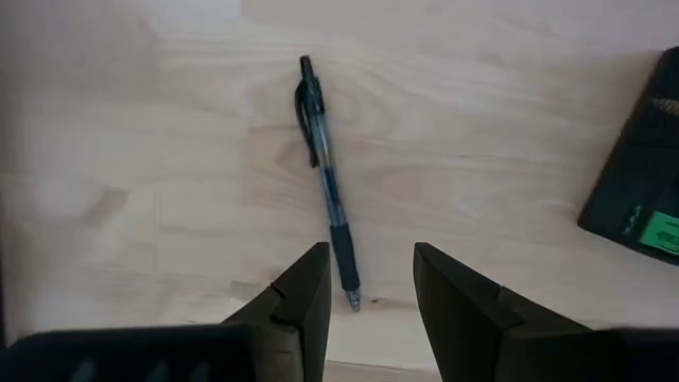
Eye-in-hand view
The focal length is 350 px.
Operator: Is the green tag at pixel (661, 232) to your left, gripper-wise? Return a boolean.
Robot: False
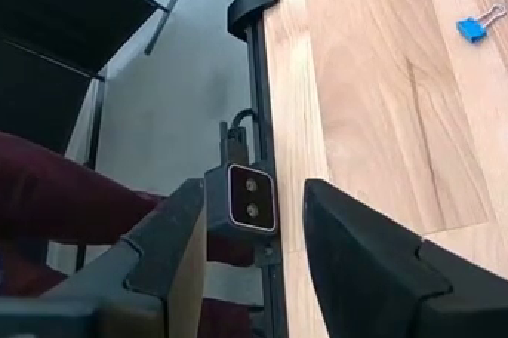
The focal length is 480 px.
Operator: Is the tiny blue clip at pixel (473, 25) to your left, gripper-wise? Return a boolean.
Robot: False
